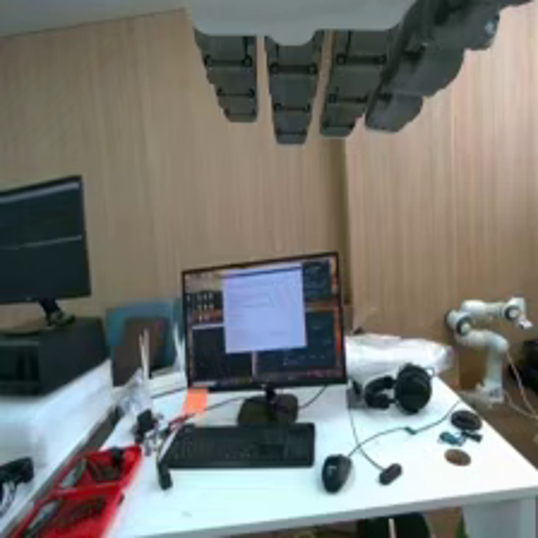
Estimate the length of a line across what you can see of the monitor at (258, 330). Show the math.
Real size ≈ 52.7 cm
Edges: (186, 337), (342, 322)
Apparent size = √((342 − 186)² + (337 − 322)²) = 157 px
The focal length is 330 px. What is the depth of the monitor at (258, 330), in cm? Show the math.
Distance = focal length × real size / apparent size = 330 × 52.7 / 157 = 110.8 cm
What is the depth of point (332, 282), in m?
1.066
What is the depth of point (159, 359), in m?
2.432
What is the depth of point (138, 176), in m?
2.726
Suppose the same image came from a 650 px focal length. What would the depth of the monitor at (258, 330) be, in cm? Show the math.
Distance = focal length × real size / apparent size = 650 × 52.7 / 157 = 218.2 cm
